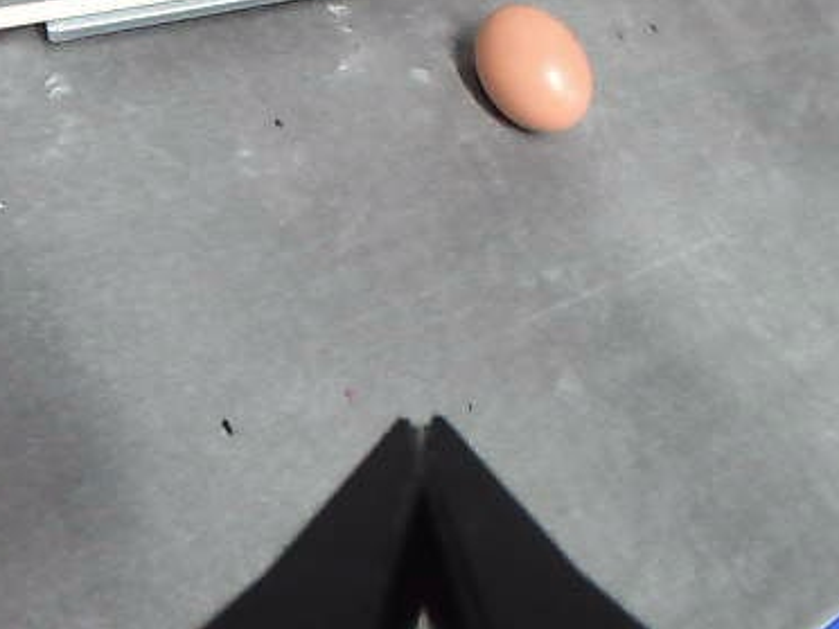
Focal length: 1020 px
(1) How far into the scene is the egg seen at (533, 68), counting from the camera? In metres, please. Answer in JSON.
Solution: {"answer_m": 0.429}
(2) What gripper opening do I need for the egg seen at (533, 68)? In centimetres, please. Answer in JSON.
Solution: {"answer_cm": 5.8}
